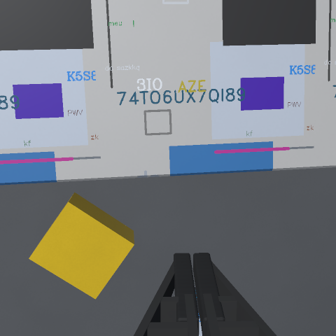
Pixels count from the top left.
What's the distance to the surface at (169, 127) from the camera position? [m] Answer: 0.133m
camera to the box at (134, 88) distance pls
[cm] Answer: 13.0cm
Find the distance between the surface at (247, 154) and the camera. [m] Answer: 0.137m
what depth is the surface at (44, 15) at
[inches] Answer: 4.9in
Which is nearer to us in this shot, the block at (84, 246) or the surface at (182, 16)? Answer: The surface at (182, 16)
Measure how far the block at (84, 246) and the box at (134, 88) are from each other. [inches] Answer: 3.4in
